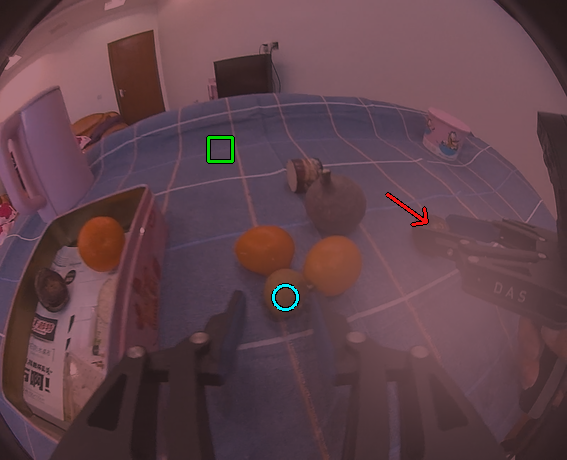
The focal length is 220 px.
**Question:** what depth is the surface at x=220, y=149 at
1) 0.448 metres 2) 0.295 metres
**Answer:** 2

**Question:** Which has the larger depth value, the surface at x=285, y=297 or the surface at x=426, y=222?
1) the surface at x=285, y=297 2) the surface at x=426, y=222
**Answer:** 2

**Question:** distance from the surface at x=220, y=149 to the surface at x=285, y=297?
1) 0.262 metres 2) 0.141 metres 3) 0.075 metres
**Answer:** 1

